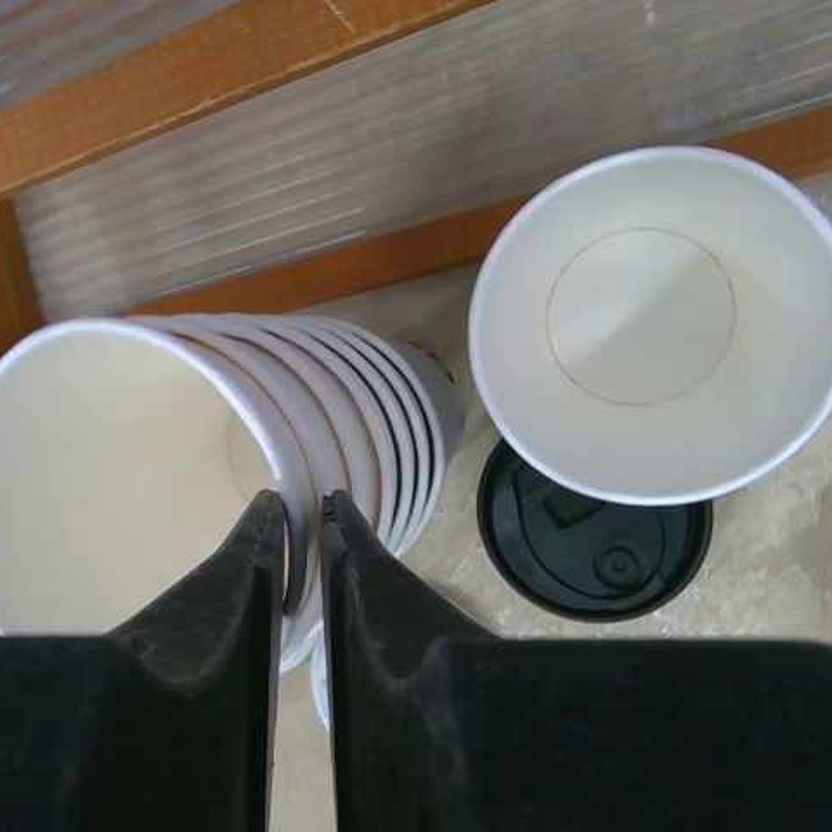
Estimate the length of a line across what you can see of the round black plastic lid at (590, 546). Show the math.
Actual span: about 8.3 cm
Edge pixels: (476, 511), (691, 578)
Apparent span = sqrt((691 - 476)^2 + (578 - 511)^2) = 225 px
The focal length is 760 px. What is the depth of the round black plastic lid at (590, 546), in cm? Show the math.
Depth = focal length * actual span / apparent span = 760 * 8.3 / 225 = 28.0 cm
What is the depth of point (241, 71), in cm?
18.2
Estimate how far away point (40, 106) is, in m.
0.20
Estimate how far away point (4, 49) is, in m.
0.36
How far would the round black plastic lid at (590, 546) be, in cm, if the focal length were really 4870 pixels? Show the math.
Depth = focal length * actual span / apparent span = 4870 * 8.3 / 225 = 179.6 cm
